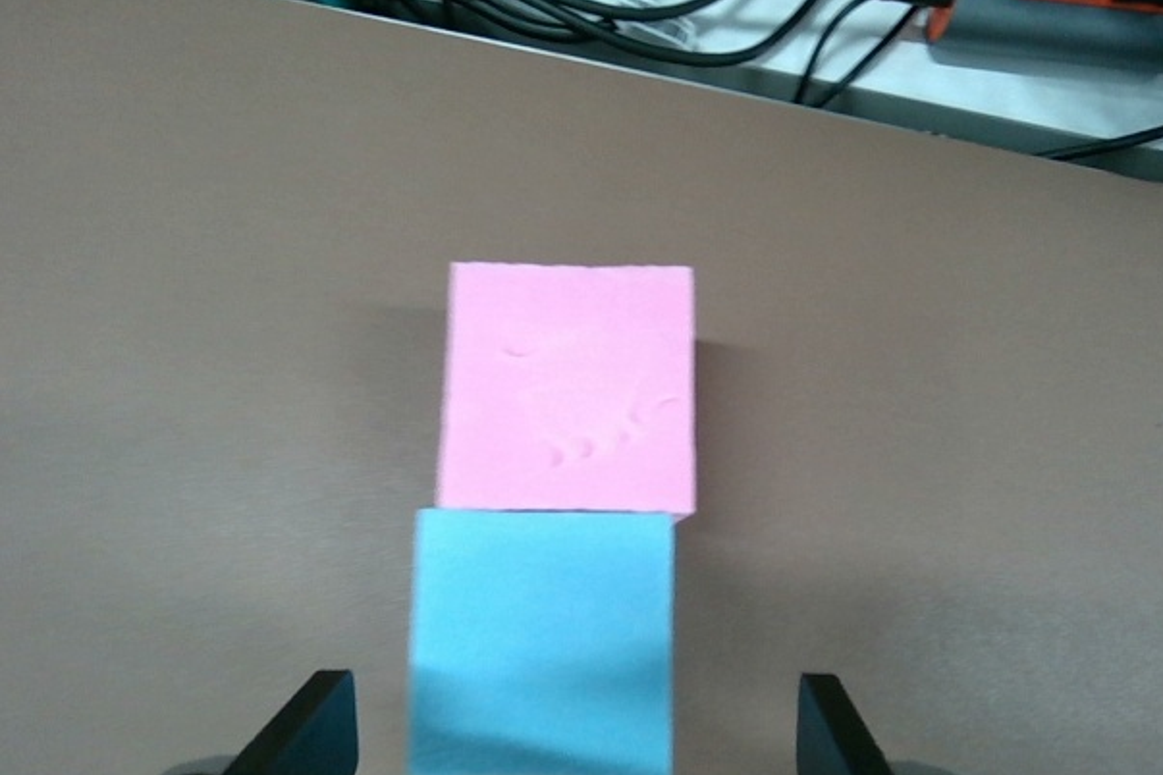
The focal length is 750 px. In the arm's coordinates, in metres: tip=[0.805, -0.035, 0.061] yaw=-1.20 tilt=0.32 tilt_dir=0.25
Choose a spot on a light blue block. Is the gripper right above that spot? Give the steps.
Light blue block: at (542, 612)
Where the gripper would land: (576, 714)
Error right in the image ~ -0.007 m
Error up in the image ~ 0.022 m
Image right, in the arm's axes = (cos(yaw), sin(yaw)) = (cos(-1.20), sin(-1.20)) = (0.362, -0.932)
Image up, in the arm's axes = (-sin(yaw), cos(yaw)) = (0.932, 0.362)
Move = error right * image right + error up * image up = -0.007 * (0.362, -0.932) + 0.022 * (0.932, 0.362) = (0.018, 0.014) m
New position = tip + move = (0.805, -0.035) + (0.018, 0.014) = (0.823, -0.021) m
Distance to move = sqrt(0.018**2 + 0.014**2) = 0.023 m
Lined up (within 0.02 m)? 0.023 >= 0.02, so no
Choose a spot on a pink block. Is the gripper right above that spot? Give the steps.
Pink block: at (567, 415)
Where the gripper would land: (576, 714)
Error right in the image ~ -0.001 m
Error up in the image ~ 0.069 m
Image right, in the arm's axes = (cos(yaw), sin(yaw)) = (cos(-1.20), sin(-1.20)) = (0.362, -0.932)
Image up, in the arm's axes = (-sin(yaw), cos(yaw)) = (0.932, 0.362)
Move = error right * image right + error up * image up = -0.001 * (0.362, -0.932) + 0.069 * (0.932, 0.362) = (0.064, 0.026) m
New position = tip + move = (0.805, -0.035) + (0.064, 0.026) = (0.869, -0.009) m
Distance to move = sqrt(0.064**2 + 0.026**2) = 0.069 m
Lined up (within 0.02 m)? 0.069 >= 0.02, so no
